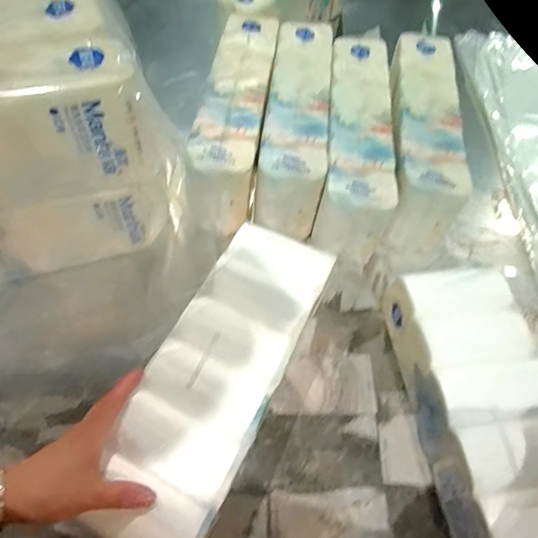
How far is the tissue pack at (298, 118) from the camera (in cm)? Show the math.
Edge pixels: (305, 23), (288, 236)
Physical size ≈ 35.1 cm
Size in pixels = √((305 - 288)² + (236 - 23)²) = 214 px
Focal length ≈ 430 px
Depth = focal length · physical size / size in pixels = 430 · 35.1 / 214 = 70.5 cm
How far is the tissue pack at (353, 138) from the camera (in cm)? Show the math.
Edge pixels: (377, 37), (347, 263)
Physical size ≈ 37.1 cm
Size in pixels = √((377 - 347)² + (263 - 37)²) = 228 px
Depth = focal length · physical size / size in pixels = 430 · 37.1 / 228 = 70.0 cm
